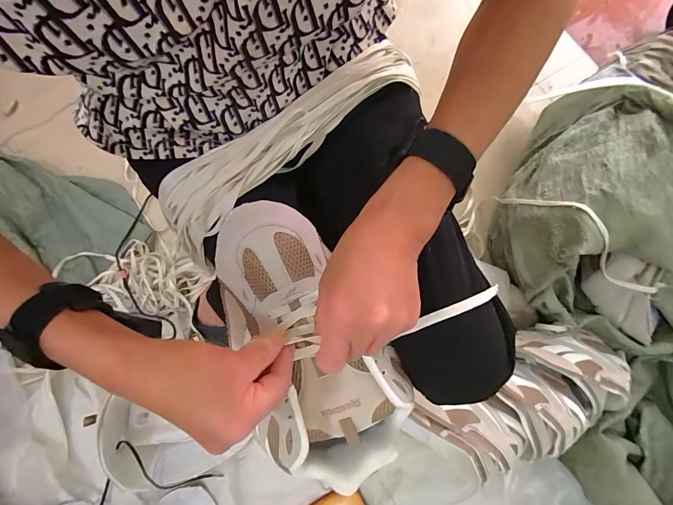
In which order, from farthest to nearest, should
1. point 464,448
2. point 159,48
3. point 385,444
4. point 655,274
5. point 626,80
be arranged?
point 626,80
point 655,274
point 464,448
point 385,444
point 159,48

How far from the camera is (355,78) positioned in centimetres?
34.5

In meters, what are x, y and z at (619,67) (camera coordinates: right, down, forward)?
(0.544, -0.358, 0.680)

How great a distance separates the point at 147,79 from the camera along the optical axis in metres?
0.283

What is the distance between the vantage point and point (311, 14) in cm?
25.2

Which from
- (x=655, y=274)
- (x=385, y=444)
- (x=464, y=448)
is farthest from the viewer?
(x=655, y=274)

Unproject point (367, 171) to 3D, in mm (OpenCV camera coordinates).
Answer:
(30, -83, 348)

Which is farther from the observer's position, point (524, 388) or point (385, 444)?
point (524, 388)

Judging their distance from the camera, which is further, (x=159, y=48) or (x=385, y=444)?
(x=385, y=444)

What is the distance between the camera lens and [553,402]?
0.503m

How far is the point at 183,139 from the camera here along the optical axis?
332mm

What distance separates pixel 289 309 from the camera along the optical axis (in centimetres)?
30.2

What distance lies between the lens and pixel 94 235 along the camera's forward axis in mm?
666

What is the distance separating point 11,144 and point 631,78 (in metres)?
1.294

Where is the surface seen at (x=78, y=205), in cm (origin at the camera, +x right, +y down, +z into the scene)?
(-52.2, -9.4, 65.3)

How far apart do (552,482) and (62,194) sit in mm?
1035

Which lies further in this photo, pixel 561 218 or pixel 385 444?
pixel 561 218

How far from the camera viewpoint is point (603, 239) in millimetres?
493

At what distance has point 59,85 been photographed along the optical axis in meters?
0.735

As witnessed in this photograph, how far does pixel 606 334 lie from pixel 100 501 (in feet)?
2.999

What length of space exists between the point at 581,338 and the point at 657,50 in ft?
1.896

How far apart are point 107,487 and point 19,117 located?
0.810 m

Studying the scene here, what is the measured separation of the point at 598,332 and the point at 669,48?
559 millimetres
